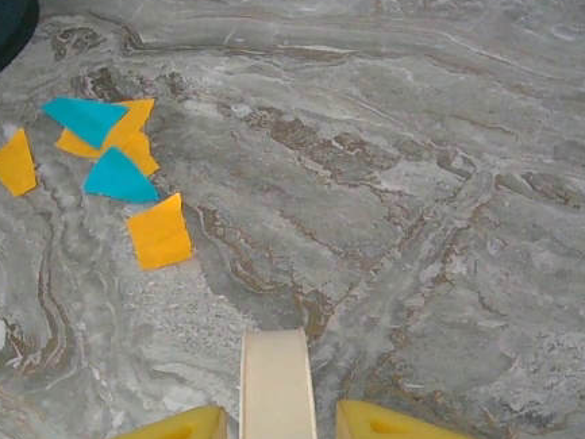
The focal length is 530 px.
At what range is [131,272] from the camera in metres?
0.338

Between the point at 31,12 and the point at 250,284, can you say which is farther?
the point at 31,12

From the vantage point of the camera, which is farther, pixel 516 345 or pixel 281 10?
pixel 281 10

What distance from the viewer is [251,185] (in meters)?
0.370

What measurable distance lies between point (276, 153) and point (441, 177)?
0.383 ft

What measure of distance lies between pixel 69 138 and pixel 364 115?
0.230 metres

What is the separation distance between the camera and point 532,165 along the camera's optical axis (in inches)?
14.16

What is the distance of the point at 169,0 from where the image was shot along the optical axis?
0.511 metres

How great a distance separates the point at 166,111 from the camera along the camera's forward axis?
42.2 cm

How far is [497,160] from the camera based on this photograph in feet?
1.198

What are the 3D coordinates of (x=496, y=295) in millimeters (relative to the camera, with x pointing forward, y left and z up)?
(308, -118, -44)

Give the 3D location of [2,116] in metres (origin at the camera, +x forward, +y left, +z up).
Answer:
(0.436, 0.245, 0.087)

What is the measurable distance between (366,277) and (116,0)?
389mm

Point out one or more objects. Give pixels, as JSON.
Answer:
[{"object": "brush", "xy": [276, 397]}]

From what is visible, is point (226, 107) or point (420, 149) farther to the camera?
point (226, 107)

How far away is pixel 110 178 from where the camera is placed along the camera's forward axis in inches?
15.11

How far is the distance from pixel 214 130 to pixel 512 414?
27.6 centimetres

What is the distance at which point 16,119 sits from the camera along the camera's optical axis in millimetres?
432
